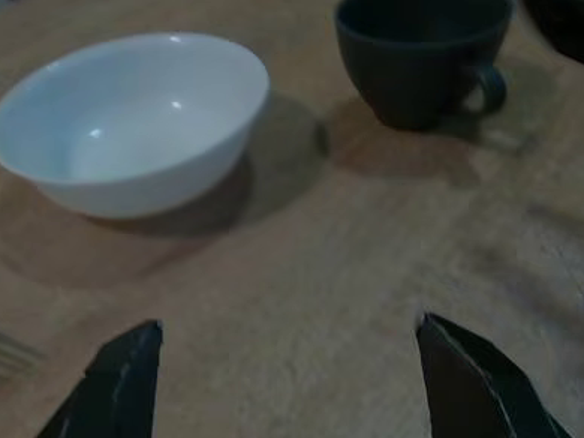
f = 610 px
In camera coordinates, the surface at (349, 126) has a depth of 37 centimeters.
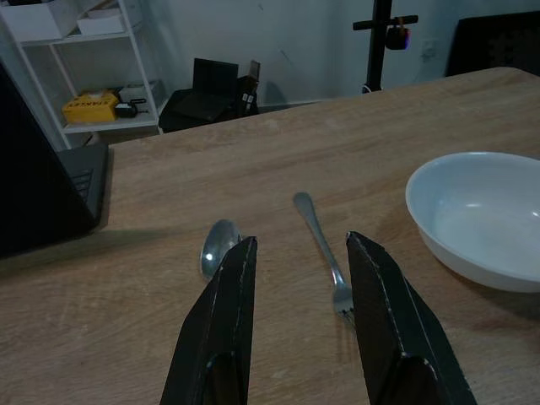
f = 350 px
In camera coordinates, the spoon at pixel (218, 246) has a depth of 30 centimeters.
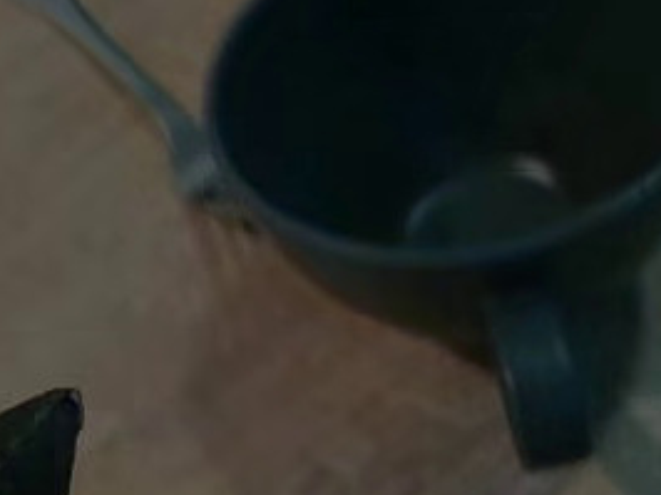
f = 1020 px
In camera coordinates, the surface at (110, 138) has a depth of 28 centimeters.
